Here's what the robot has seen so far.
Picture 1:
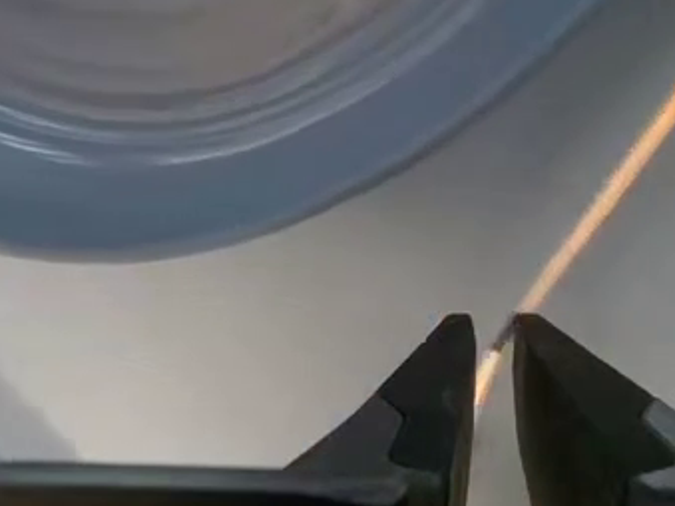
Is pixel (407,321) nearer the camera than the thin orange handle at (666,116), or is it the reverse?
The thin orange handle at (666,116)

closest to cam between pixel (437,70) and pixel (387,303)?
Pixel (437,70)

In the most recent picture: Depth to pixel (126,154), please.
Around 13.6cm

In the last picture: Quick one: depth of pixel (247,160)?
Around 12.5cm

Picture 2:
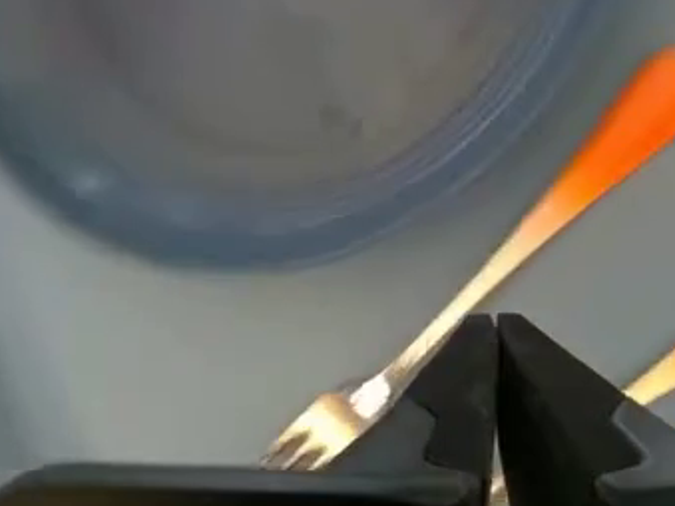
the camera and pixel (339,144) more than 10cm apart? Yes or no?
Yes

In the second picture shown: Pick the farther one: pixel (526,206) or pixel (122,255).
Pixel (122,255)

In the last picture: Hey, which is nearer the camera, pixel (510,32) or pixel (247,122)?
Pixel (510,32)

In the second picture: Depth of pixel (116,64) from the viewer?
Around 23.1cm

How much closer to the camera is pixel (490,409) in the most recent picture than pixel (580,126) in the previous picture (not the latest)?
3.1cm

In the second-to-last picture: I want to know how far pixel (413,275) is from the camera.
Around 12.3cm

